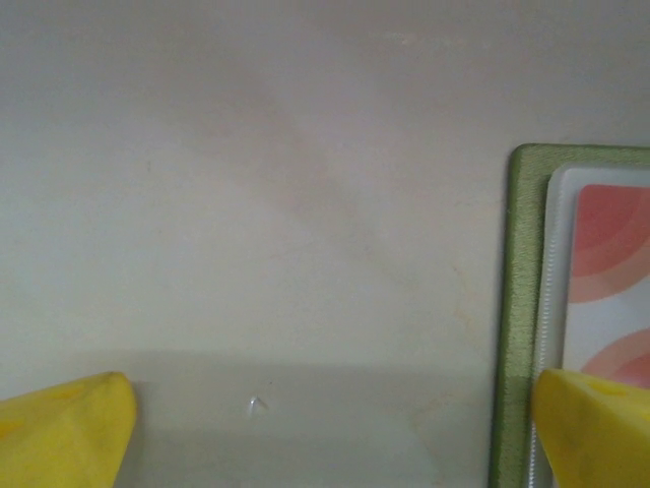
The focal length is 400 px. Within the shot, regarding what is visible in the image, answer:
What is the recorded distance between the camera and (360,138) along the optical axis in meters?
0.10

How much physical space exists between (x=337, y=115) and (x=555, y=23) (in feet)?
0.19

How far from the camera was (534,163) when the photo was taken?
9.9 cm

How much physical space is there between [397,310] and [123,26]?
9.9 centimetres

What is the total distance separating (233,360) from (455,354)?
0.06 meters

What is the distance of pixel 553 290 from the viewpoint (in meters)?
0.10

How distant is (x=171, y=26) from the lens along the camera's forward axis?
0.324ft

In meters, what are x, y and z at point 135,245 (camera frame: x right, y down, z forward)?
(-0.048, 0.001, 0.100)

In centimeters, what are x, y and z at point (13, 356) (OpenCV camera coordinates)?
(-8.0, 2.9, 10.1)

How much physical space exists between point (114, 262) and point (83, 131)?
34 millimetres

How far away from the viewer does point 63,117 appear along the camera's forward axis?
10.0 centimetres

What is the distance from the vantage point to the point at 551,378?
8.7 cm

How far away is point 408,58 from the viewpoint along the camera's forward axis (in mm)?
99

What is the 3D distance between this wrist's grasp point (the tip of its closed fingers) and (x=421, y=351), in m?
0.03

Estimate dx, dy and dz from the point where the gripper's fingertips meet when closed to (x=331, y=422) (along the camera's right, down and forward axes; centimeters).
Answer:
(0.0, 1.1, 0.8)

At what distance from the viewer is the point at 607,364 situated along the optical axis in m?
0.10

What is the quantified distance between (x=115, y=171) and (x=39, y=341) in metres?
0.05

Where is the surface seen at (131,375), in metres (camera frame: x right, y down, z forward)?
(-0.050, 0.034, 0.101)

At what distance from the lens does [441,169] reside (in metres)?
0.10

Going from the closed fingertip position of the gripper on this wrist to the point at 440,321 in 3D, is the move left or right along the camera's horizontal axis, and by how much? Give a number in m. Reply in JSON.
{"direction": "right", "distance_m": 0.027}

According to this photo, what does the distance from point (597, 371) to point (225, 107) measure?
0.12 metres

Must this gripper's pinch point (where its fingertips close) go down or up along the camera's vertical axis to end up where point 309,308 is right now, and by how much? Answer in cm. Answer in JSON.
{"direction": "up", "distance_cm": 1.8}
